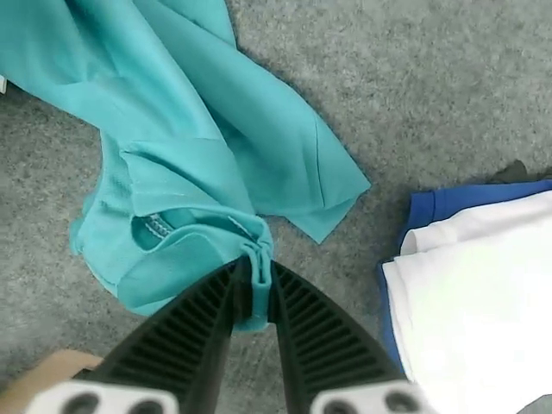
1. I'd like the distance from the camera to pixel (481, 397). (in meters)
0.266 m
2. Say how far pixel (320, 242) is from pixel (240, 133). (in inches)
3.9 in
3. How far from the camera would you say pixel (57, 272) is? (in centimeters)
25.5 cm
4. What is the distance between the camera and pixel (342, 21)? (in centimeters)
27.8 cm
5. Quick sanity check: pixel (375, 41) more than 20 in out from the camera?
No
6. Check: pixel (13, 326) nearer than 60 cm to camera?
Yes
